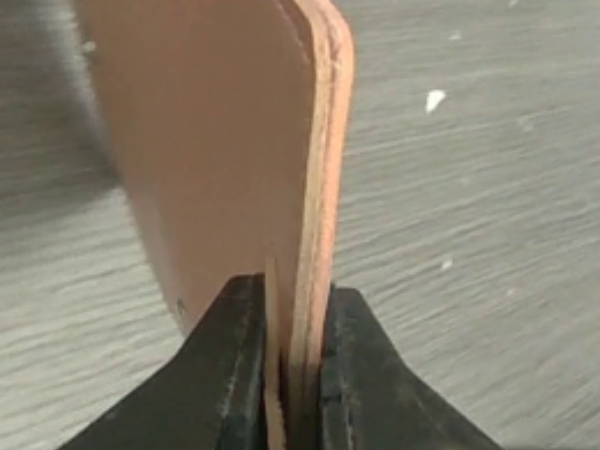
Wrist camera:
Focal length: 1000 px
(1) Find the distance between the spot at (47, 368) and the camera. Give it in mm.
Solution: 255 mm
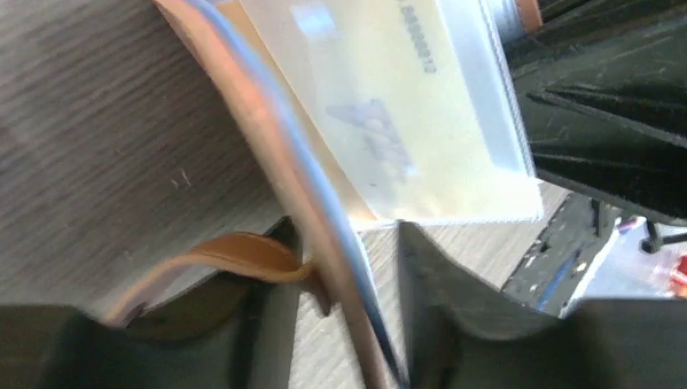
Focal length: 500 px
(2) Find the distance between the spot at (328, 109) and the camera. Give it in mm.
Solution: 118 mm
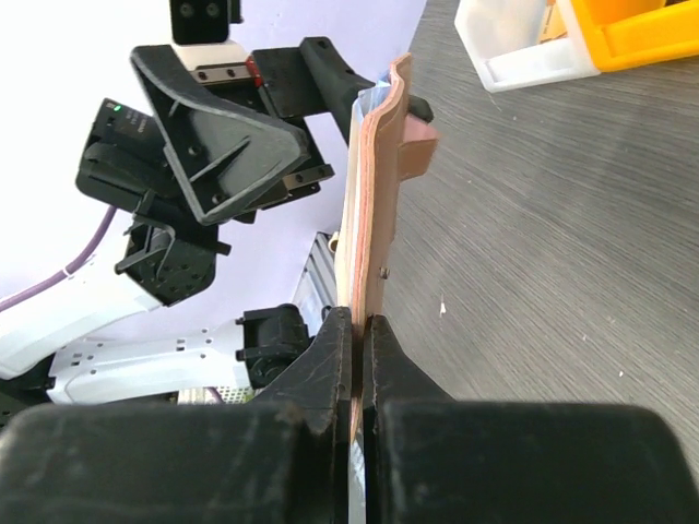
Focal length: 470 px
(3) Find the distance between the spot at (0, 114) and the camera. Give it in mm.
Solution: 622 mm
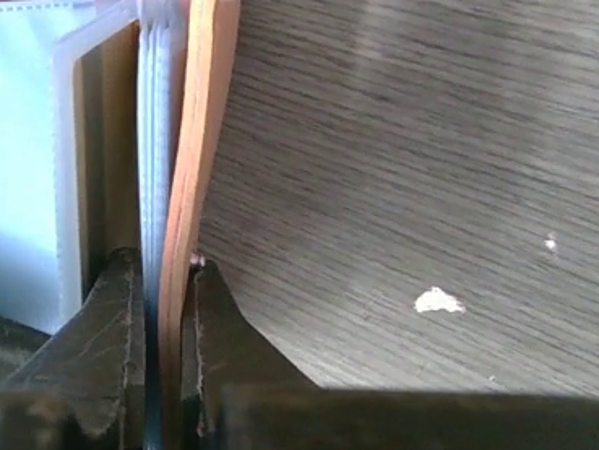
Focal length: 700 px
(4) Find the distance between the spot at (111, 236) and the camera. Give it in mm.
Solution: 131 mm
